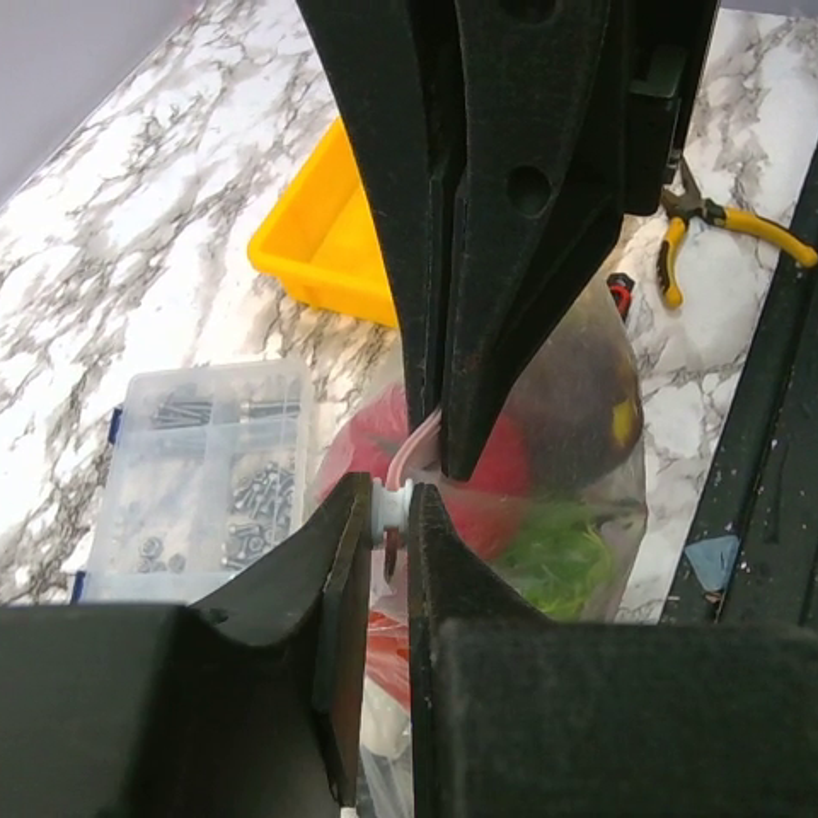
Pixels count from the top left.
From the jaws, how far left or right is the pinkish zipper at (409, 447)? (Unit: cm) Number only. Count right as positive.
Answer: +0.5
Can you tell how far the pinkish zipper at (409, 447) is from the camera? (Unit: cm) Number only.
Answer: 15.4
